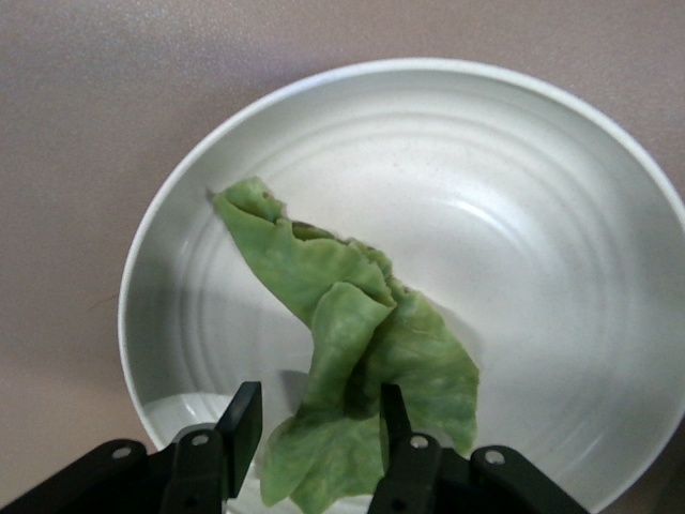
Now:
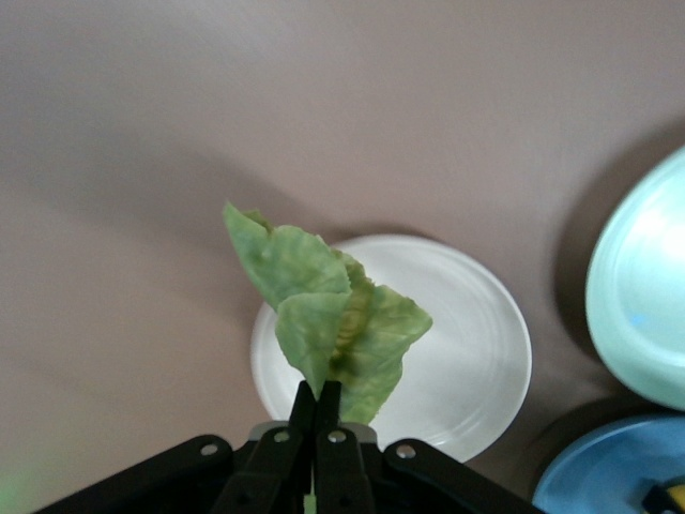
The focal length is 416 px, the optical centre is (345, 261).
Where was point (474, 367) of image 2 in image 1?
[569, 341]
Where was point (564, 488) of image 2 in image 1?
out of view
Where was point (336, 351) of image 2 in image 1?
moved
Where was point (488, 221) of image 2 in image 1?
[567, 21]
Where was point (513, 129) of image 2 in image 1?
out of view
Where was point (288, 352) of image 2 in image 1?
moved
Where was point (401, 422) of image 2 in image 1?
hidden
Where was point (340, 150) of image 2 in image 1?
out of view
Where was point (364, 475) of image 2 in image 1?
on the gripper
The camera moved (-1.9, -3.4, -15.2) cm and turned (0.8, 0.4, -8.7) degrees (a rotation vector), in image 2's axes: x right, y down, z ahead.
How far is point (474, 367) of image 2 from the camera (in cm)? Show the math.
In image 1: (569, 341)
Lens distortion: small
Corrected for the turn = (569, 341) rotated by (-0.8, -0.4, 8.7) degrees = (551, 379)
Disparity in x = 551 − 474 = 77 px
Pixels from centre = 551 − 345 = 206 px
Depth = (focal length × move right − pixels from centre × move ahead) / disparity = (416 × (-1.9) − 206 × (-15.2)) / 77 = (-790.4 − (-3131.2)) / 77 = 2340.8 / 77 = 30.4 cm
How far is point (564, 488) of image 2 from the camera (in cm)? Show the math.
In image 1: out of view, so can't triangulate
Depth by eye ≈ 32.8 cm
